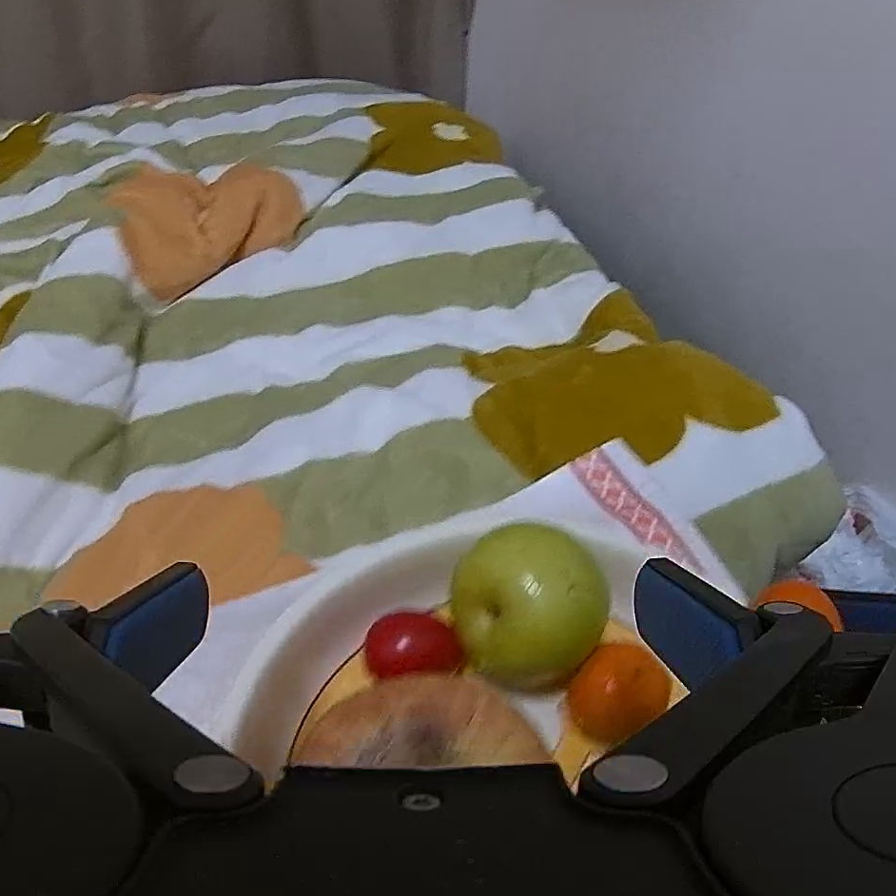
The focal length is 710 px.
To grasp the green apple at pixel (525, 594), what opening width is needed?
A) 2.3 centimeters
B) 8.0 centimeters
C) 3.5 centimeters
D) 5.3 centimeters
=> D) 5.3 centimeters
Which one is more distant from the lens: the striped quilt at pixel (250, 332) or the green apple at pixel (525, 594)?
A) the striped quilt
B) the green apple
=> A) the striped quilt
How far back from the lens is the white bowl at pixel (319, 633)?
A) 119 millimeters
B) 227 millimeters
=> B) 227 millimeters
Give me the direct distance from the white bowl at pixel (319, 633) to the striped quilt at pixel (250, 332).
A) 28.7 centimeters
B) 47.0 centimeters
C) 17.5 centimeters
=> B) 47.0 centimeters
